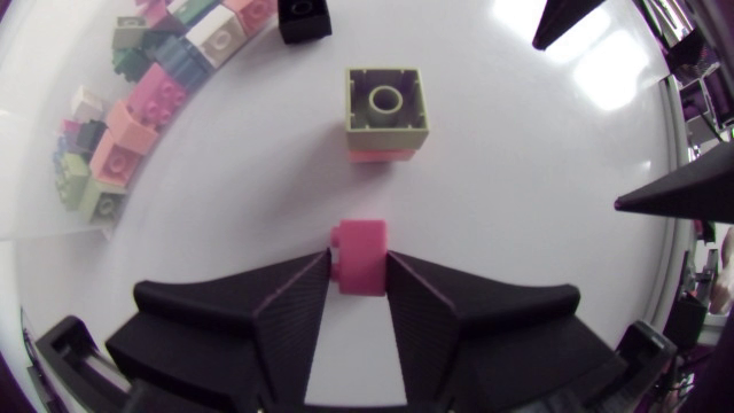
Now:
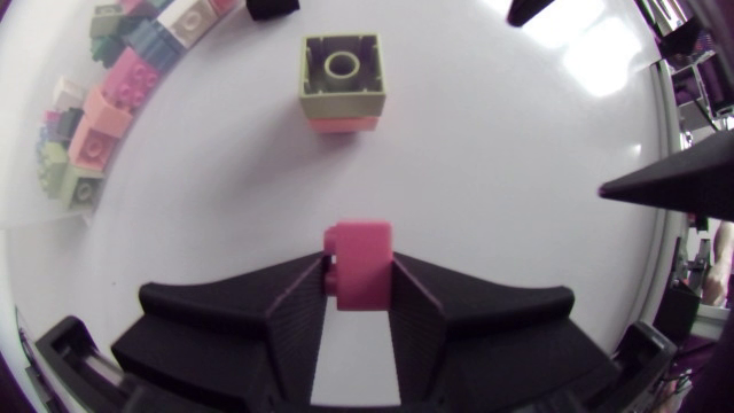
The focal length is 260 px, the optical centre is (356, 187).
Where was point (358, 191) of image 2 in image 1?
[393, 218]
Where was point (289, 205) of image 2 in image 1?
[325, 232]
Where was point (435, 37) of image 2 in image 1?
[462, 66]
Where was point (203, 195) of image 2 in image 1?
[236, 218]
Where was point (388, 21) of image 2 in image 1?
[418, 49]
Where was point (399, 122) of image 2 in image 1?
[431, 151]
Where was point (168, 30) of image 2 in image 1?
[197, 48]
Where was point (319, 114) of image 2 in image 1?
[362, 146]
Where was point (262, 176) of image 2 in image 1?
[298, 202]
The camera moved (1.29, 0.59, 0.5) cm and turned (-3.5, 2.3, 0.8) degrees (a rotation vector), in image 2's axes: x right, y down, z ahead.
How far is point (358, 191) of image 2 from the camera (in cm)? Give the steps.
Same point in image 1: (393, 218)
Lens distortion: small
With the camera's turn undone = (393, 218) rotated by (3.5, -2.3, -0.8) degrees = (383, 201)
Parallax in x = 383 - 358 = 25 px
Pixels from centre = 383 - 356 = 27 px
Depth = (focal length * move right - pixels from centre * move ahead) / parallax = (260 * 1.29 - 27 * 0.5) / 25 = (335.4 - 13.5) / 25 = 321.9 / 25 = 12.9 cm
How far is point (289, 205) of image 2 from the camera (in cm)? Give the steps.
Same point in image 1: (325, 232)
Lens distortion: small
With the camera's turn undone = (325, 232) rotated by (3.5, -2.3, -0.8) degrees = (315, 216)
Parallax in x = 315 - 289 = 26 px
Pixels from centre = 315 - 356 = -41 px
Depth = (focal length * move right - pixels from centre * move ahead) / parallax = (260 * 1.29 - (-41) * 0.5) / 26 = (335.4 - (-20.5)) / 26 = 355.9 / 26 = 13.7 cm
